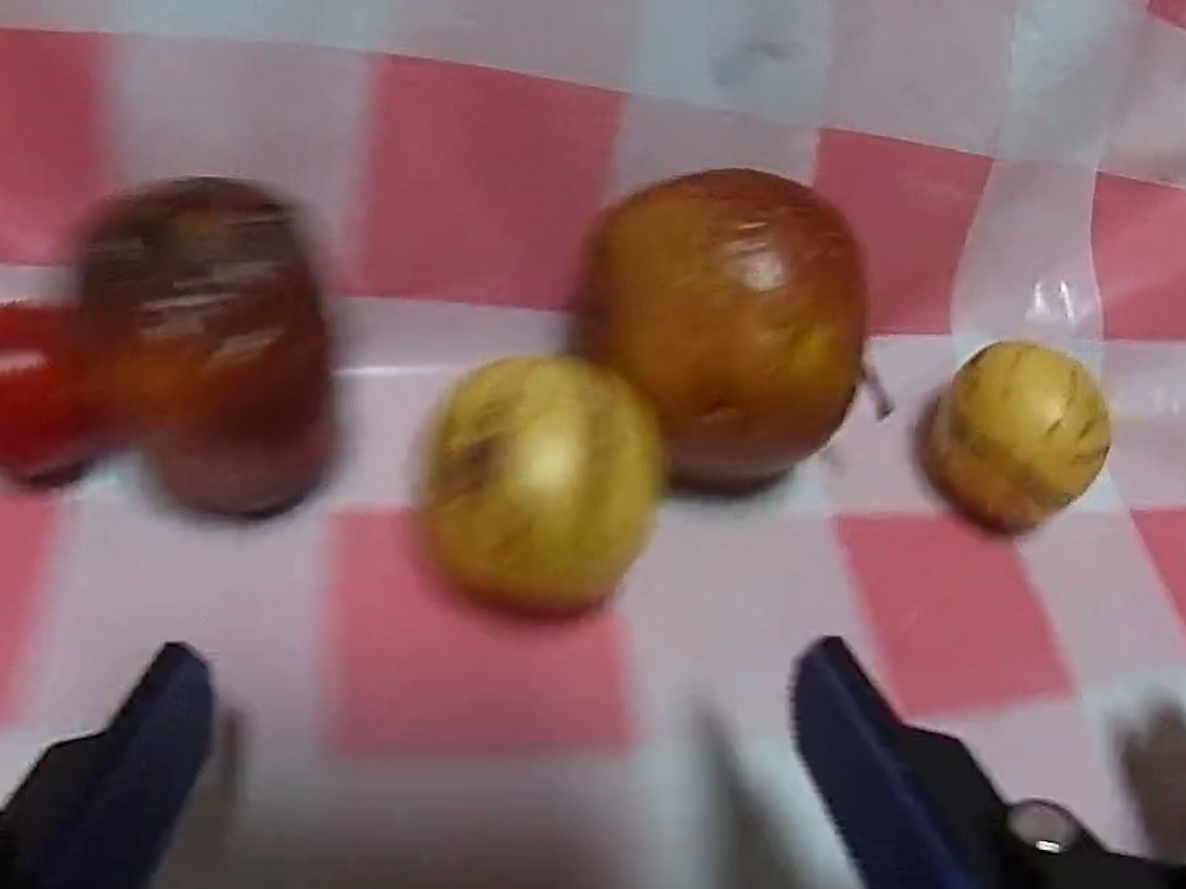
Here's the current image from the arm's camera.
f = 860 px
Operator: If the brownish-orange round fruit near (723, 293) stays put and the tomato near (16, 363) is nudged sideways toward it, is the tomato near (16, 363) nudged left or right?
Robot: right
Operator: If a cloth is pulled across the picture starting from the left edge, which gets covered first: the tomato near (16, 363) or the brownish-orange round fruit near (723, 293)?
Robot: the tomato
